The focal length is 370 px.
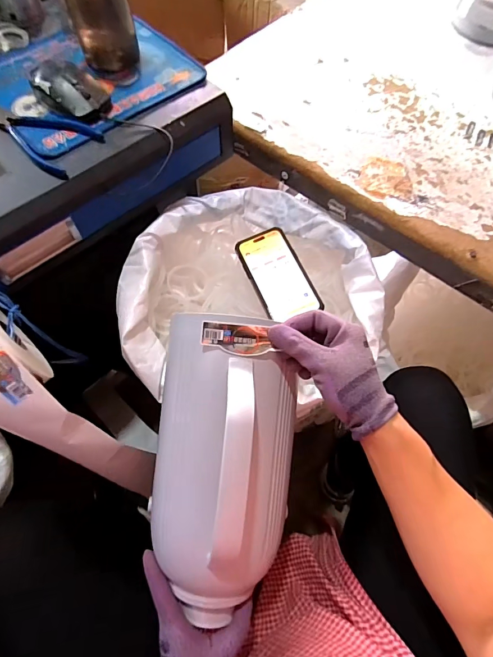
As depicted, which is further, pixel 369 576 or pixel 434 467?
pixel 369 576

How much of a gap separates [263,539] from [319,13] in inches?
36.04

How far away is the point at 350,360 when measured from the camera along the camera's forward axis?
34.3 cm

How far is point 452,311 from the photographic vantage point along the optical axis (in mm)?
786

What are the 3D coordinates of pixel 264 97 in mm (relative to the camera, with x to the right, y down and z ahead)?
(30, -386, 613)

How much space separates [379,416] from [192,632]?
300mm

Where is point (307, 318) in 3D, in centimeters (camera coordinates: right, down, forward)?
(6.3, -1.0, 37.1)

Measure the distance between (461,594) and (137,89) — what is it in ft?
2.19

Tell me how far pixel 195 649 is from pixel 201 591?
0.219 feet

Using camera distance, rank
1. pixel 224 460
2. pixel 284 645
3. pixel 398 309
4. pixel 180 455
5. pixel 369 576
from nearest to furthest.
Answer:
pixel 224 460 → pixel 180 455 → pixel 284 645 → pixel 369 576 → pixel 398 309

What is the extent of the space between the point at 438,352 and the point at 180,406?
68.7cm

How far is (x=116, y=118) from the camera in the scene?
0.47 metres

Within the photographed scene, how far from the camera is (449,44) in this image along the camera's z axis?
2.279 ft

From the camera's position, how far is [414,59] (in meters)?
0.67

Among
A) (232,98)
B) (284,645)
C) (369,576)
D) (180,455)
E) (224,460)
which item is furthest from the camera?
(232,98)

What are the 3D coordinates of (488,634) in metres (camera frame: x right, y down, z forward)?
(0.205, 0.260, 0.304)

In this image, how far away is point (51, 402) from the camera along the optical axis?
1.304 ft

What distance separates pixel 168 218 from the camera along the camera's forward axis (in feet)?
1.77

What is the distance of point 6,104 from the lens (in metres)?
0.47

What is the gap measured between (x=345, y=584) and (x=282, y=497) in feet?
0.59

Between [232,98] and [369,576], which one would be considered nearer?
[369,576]

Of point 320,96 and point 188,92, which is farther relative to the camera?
point 320,96

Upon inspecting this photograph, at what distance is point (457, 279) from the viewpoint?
0.49 m
